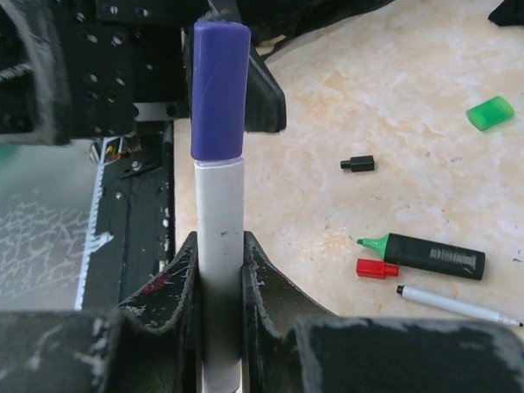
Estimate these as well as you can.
At full length, the purple cap at <221, 37> measures close to 30 mm.
From the image, the width of the purple cap at <221, 37> is estimated at 12 mm.
In the real scene, the red cap at <373, 268> and the thin white pen at <414, 294> are separated by 37 mm, point to point.
Taking depth into account, the green cap at <492, 112> and the purple cap at <221, 37> are 376 mm apart.
